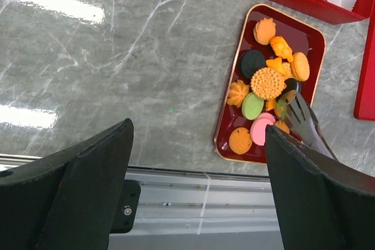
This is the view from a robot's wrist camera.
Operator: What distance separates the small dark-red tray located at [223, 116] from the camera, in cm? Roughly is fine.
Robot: 41 cm
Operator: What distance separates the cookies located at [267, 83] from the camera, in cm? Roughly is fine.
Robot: 40 cm
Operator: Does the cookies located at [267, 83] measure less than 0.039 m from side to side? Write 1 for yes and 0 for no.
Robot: 0
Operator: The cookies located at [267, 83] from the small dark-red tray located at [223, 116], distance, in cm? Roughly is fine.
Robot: 8 cm
